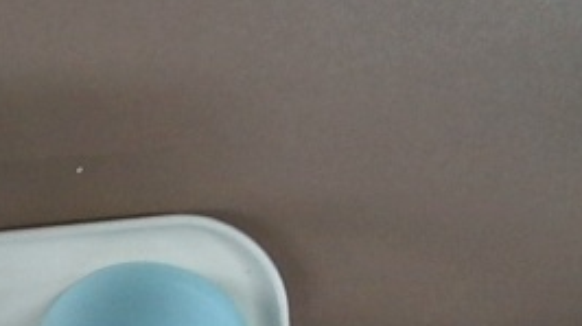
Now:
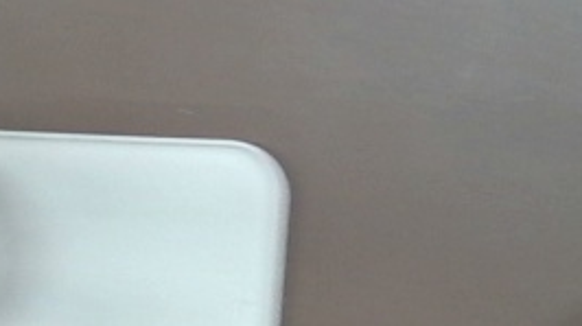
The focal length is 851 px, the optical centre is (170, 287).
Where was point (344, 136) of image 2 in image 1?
[380, 174]
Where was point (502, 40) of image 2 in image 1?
out of view
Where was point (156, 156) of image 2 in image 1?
[37, 259]
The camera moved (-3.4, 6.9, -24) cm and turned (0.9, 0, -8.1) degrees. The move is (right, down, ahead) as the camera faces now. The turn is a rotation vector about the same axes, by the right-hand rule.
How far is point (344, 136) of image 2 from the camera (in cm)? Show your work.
Same point in image 1: (380, 174)
Lens distortion: small
With the camera's turn undone = (380, 174) rotated by (-0.9, 0, 8.1) degrees = (393, 218)
Shift in y = 218 - 136 = 82 px
Pixels from centre = 218 - 287 = -69 px
Depth = (focal length * move down - pixels from centre * move ahead) / shift = (851 * 6.9 - (-69) * (-24)) / 82 = (5871.9 - 1656) / 82 = 4215.9 / 82 = 51.4 cm
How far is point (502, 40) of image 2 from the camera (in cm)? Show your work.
Same point in image 1: out of view, so can't triangulate
Estimated depth ~ 49.5 cm
